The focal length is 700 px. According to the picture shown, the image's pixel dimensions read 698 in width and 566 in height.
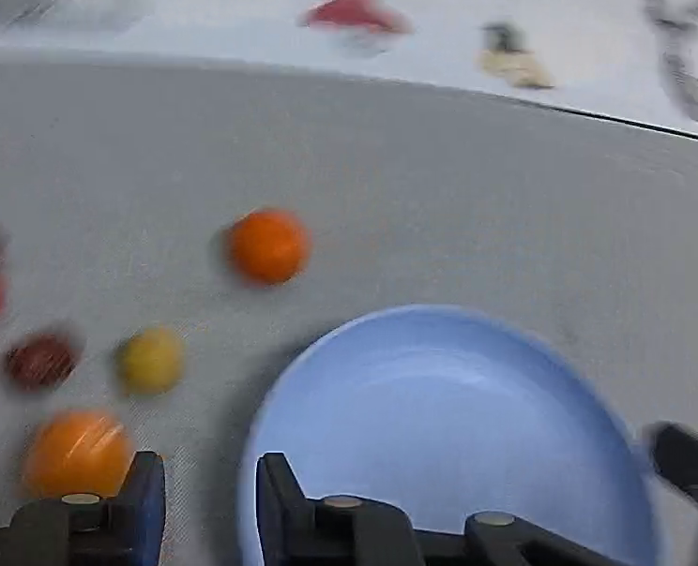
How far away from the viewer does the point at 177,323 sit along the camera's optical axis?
304 millimetres

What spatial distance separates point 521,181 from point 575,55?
8.03 inches

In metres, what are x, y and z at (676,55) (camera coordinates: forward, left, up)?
(0.637, -0.345, 0.229)

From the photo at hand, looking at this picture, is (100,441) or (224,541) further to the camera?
(224,541)

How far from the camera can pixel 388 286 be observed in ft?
1.178

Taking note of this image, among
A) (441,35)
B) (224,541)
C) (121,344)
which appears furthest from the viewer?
(441,35)

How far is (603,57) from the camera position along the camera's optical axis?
59.4 cm

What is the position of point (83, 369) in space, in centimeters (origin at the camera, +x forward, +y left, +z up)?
(27.4, 11.0, -3.6)

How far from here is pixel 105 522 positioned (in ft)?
0.337

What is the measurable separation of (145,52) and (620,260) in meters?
0.333

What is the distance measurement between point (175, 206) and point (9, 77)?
136 mm

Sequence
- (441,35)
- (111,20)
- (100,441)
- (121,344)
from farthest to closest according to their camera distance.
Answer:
(441,35) → (111,20) → (121,344) → (100,441)

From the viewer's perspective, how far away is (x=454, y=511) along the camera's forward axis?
291mm

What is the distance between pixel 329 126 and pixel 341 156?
0.025 metres

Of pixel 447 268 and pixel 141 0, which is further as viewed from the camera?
pixel 141 0

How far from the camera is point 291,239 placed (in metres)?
0.329

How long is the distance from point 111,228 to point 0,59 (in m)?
0.148

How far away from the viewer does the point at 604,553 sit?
29.7 centimetres

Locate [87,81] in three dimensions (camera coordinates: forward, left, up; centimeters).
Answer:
(37.9, 15.0, 12.1)

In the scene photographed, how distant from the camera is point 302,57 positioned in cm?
45.5

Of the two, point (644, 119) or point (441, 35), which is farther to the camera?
point (644, 119)

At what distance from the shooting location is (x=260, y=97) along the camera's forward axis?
0.418 m

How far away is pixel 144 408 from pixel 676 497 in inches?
10.97
